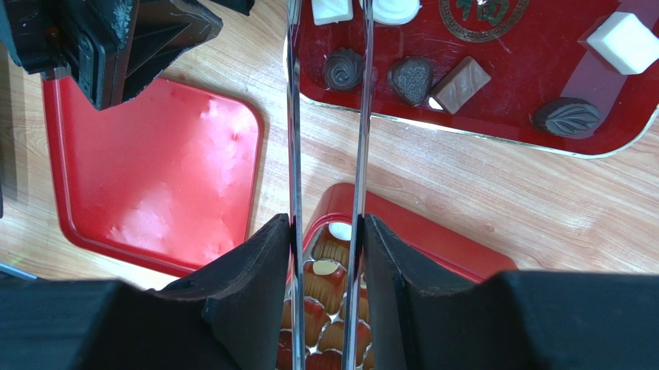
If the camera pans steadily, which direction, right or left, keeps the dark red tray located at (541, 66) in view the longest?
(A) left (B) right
B
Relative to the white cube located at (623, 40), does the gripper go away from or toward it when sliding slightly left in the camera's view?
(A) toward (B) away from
B
